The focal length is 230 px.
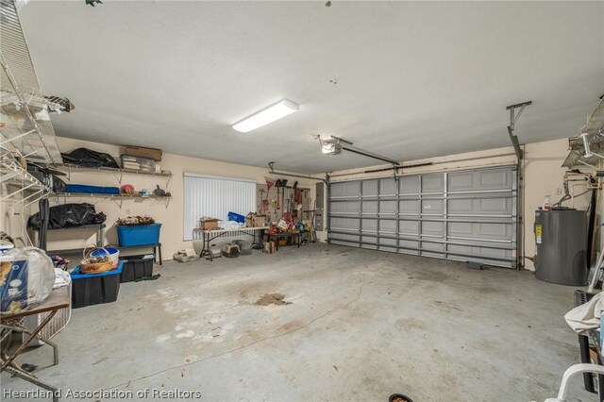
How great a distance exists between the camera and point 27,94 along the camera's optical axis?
146 centimetres

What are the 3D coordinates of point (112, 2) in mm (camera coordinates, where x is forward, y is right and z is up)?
(1384, -1159, 1216)

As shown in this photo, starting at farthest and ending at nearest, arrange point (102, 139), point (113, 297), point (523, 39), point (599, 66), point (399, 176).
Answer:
point (399, 176) > point (102, 139) > point (113, 297) > point (599, 66) > point (523, 39)

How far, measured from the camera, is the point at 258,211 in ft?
23.5

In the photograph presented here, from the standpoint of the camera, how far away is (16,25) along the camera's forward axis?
3.06ft

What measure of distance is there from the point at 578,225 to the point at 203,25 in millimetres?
5923

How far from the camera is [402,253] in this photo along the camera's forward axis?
21.1 ft

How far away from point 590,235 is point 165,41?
6.64m

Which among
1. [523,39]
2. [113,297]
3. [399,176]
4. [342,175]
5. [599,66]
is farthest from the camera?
[342,175]

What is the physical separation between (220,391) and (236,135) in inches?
139

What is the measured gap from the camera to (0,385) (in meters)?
1.55

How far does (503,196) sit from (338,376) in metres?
5.33

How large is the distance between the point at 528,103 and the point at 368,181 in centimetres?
458

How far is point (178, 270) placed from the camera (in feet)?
14.7

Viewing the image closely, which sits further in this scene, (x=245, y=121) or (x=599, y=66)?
(x=245, y=121)

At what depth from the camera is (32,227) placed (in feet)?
11.4

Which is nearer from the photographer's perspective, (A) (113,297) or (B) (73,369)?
(B) (73,369)

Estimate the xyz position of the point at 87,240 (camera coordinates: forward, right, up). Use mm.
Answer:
(4324, -4108, -749)

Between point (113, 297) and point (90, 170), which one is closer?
point (113, 297)

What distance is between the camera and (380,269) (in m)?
4.72

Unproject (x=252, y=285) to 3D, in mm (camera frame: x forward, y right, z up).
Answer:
(3645, -799, -1362)

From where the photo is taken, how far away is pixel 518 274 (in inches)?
172

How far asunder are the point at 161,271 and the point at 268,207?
12.0 ft
